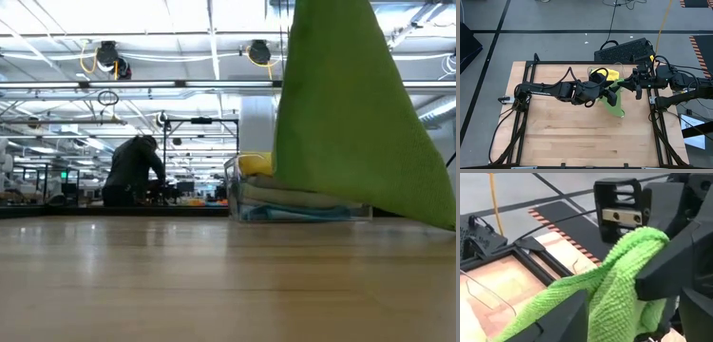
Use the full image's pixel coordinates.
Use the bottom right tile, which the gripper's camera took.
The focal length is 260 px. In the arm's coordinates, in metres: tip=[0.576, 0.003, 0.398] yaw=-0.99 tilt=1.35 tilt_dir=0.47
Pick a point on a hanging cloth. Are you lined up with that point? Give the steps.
Hanging cloth: pixel (611, 310)
Going straight down, the gripper lands at: (636, 301)
Offset right in the picture ~ -0.009 m
Offset up in the picture ~ -0.003 m
Picture right, in the arm's axes = (cos(yaw), sin(yaw)) = (cos(-0.99), sin(-0.99)) = (0.549, -0.836)
Picture up, in the arm's axes = (-sin(yaw), cos(yaw)) = (0.836, 0.549)
Move = offset right * picture right + offset up * picture up = -0.009 * (0.549, -0.836) + (-0.003) * (0.836, 0.549) = (-0.007, 0.006) m
New position = tip + move = (0.576, 0.003) + (-0.007, 0.006) = (0.569, 0.009) m
Length of the move = sqrt((-0.007)**2 + 0.006**2) = 0.009 m
Lined up (within 0.02 m)? 0.009 < 0.02, so yes
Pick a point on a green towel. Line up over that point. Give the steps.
Green towel: pixel (636, 242)
Going straight down, the gripper lands at: (636, 301)
Offset right in the picture ~ -0.004 m
Offset up in the picture ~ 0.029 m
Picture right, in the arm's axes = (cos(yaw), sin(yaw)) = (cos(-0.99), sin(-0.99)) = (0.549, -0.836)
Picture up, in the arm's axes = (-sin(yaw), cos(yaw)) = (0.836, 0.549)
Move = offset right * picture right + offset up * picture up = -0.004 * (0.549, -0.836) + 0.029 * (0.836, 0.549) = (0.022, 0.019) m
New position = tip + move = (0.576, 0.003) + (0.022, 0.019) = (0.598, 0.022) m
Length of the move = sqrt(0.022**2 + 0.019**2) = 0.029 m
Lined up before the move (within 0.02 m)? 0.029 >= 0.02, so no
